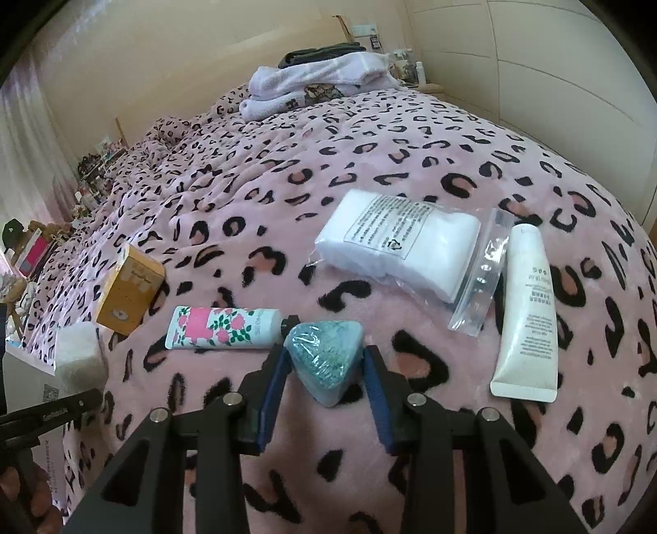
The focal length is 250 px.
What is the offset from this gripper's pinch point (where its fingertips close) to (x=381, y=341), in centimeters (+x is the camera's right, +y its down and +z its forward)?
(3.0, -0.6, 0.2)

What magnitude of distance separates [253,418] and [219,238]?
0.705 feet

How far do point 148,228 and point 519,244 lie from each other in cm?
43.7

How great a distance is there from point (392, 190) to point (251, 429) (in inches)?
8.05

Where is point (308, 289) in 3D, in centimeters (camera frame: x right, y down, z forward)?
(-1.0, 0.4, 16.7)

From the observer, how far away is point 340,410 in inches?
4.61

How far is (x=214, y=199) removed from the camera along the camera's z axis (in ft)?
1.030

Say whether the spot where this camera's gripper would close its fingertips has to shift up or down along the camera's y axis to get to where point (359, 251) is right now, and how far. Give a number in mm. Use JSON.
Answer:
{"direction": "up", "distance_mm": 54}

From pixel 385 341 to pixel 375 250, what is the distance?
0.160 feet

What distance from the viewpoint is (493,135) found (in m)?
0.251

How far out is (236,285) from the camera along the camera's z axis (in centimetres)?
18.4

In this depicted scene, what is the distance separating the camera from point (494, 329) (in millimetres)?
114

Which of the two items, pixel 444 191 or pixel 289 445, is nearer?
pixel 289 445

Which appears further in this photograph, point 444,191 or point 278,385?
point 444,191

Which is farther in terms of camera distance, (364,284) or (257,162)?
(257,162)

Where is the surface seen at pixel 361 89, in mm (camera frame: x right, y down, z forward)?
(116, -597, 604)

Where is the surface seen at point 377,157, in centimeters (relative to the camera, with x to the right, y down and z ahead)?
(6.1, -14.3, 25.7)

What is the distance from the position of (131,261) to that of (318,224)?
172mm

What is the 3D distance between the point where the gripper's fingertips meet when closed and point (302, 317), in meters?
0.034

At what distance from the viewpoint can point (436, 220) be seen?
13.3 centimetres

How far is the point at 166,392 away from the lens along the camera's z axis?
0.466 feet

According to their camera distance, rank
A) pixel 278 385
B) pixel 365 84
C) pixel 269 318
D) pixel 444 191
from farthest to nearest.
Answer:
pixel 365 84 → pixel 444 191 → pixel 269 318 → pixel 278 385

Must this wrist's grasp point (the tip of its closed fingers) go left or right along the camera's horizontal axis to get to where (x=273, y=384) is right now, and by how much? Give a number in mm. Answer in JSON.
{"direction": "left", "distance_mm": 20}

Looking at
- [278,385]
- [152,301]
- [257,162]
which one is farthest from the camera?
[257,162]

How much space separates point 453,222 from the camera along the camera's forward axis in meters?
0.131

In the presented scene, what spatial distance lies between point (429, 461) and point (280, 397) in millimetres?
64

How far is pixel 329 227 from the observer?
15.7 centimetres
